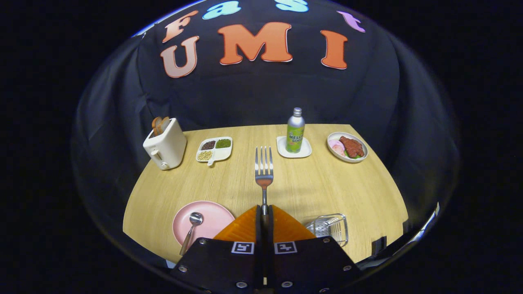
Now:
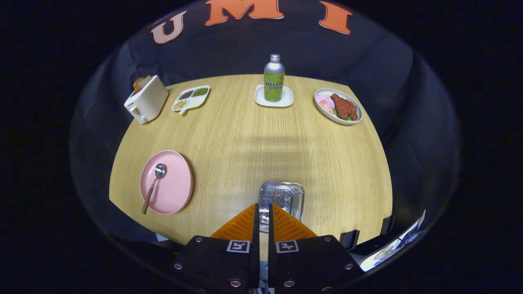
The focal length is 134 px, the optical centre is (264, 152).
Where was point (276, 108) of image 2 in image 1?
[299, 158]
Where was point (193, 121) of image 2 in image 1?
[224, 173]
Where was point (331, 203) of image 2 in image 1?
[359, 226]
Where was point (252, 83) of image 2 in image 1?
[271, 135]
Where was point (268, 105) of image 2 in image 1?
[291, 156]
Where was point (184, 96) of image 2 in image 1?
[206, 146]
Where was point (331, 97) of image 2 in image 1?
[340, 140]
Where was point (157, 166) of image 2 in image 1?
[192, 215]
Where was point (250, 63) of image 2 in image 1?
[265, 111]
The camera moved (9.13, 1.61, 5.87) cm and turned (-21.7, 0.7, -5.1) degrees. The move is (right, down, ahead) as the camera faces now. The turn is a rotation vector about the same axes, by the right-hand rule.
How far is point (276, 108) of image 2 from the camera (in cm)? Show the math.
In image 1: (299, 158)
Lens distortion: too large to triangulate
Estimated depth ≈ 42.5 cm
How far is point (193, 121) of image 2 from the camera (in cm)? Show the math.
In image 1: (224, 173)
Lens distortion: too large to triangulate
Estimated depth ≈ 40.8 cm
